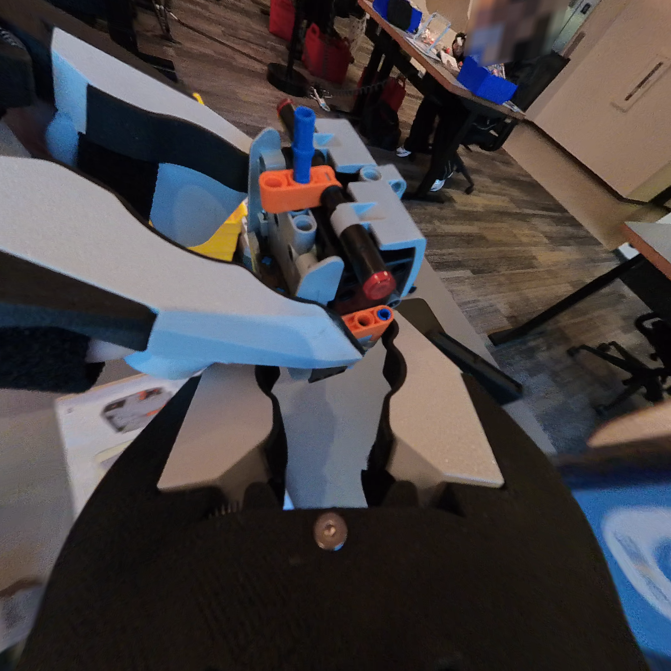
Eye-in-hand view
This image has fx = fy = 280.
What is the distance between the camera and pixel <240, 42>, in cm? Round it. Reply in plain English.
Along the camera's viewing axis, pixel <240, 42> is 266 cm out.

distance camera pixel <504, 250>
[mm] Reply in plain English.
Relative to the camera, pixel <504, 250> sits at a depth of 2321 mm.

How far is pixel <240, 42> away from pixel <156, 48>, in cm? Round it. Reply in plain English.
Taking depth into account, pixel <240, 42> and pixel <156, 48> are 102 cm apart.

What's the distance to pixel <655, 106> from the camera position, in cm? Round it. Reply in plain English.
The camera sees pixel <655, 106> at a depth of 424 cm.

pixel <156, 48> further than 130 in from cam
no

